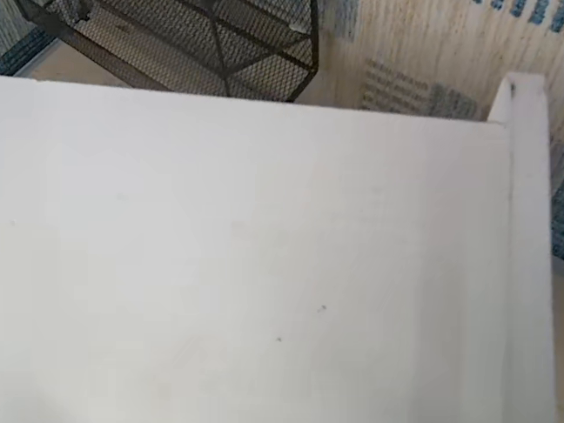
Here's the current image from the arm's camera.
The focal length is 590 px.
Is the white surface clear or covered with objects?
It is clear, apart from a few small marks.
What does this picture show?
It shows a close view of a white panel or shelf-like surface, with a dark mesh container and a cream and blue patterned rug or fabric beyond it.
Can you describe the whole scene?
A plain white surface with a raised edge along its right side fills most of the view, with a couple of small dark marks on it. Behind it, at the top, is a dark wire mesh holder or basket. The background is a patterned fabric or rug in cream, grey and blue.
Could you estimate how far the white shelf at x=115, y=271 is from the camera (m)?
0.19
